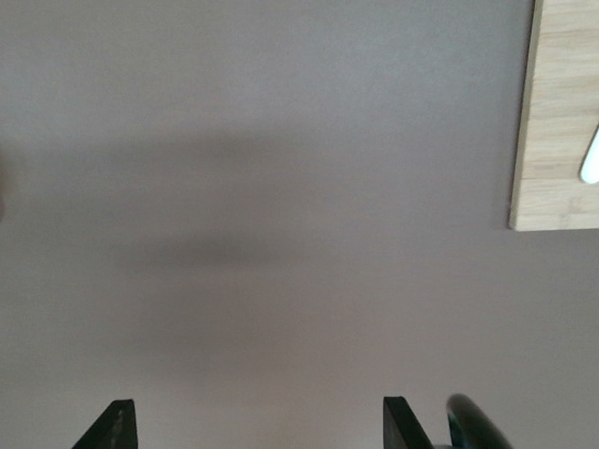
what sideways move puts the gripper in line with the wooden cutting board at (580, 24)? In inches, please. 10.8 in to the right.
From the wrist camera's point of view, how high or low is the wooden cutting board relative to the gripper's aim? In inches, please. 9.3 in up.
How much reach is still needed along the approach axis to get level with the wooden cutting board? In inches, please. About 9.3 in.
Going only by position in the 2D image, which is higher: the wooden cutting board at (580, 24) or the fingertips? The wooden cutting board at (580, 24).
